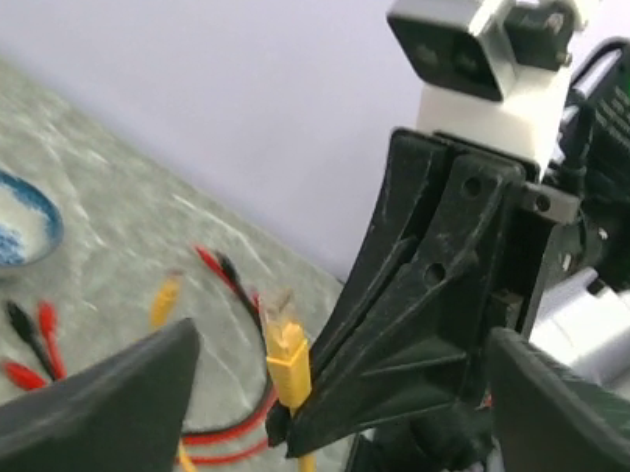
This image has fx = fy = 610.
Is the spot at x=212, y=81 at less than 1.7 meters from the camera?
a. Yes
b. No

a

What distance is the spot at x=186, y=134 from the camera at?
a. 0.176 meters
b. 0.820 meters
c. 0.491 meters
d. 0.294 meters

b

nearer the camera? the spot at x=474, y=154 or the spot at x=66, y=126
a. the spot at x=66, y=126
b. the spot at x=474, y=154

b

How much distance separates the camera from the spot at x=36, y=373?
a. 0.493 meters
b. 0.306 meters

a

